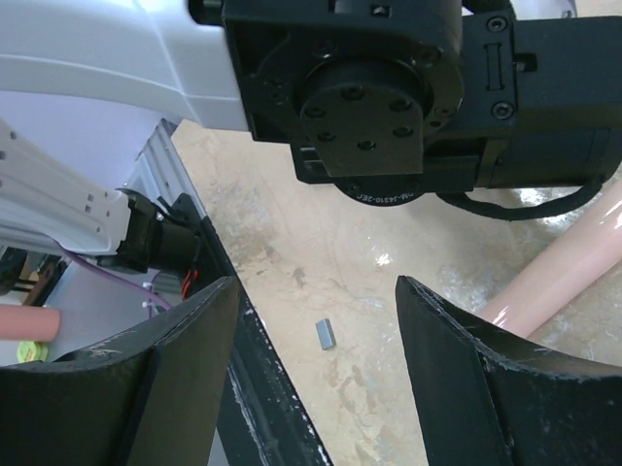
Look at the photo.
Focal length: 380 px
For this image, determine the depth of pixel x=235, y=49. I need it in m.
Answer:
0.096 metres
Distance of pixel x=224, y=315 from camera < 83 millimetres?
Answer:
no
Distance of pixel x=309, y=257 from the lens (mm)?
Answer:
401 millimetres
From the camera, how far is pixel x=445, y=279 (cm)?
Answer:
30.9 centimetres
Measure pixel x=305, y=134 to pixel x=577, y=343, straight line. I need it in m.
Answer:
0.231 metres
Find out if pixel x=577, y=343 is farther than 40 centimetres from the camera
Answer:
no
